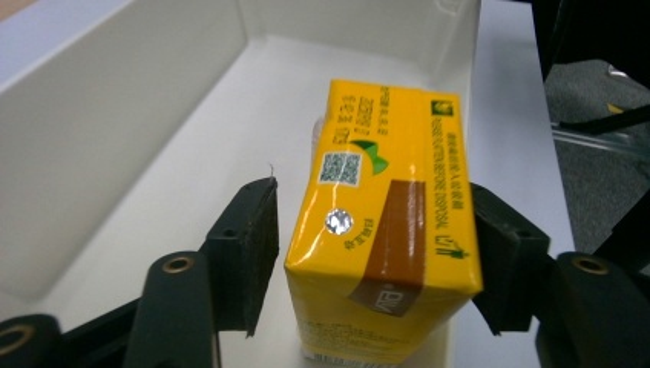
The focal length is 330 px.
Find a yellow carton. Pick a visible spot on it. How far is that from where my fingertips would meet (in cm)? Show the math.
Where the fingertips would meet: pixel (353, 206), depth ≈ 11.4 cm
Yellow carton: pixel (382, 269), depth ≈ 7.9 cm
Forward = object depth - fingertip depth = 7.9 - 11.4 = -3.5 cm
Right of the fingertips ≈ 0.4 cm
Down from the fingertips ≈ 1.3 cm
Distance = √(forward² + right² + down²) = √((-3.5)² + 0.4² + 1.3²) = 3.8 cm
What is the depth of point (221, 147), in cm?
22.8
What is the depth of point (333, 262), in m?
0.068
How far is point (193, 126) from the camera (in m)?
0.239
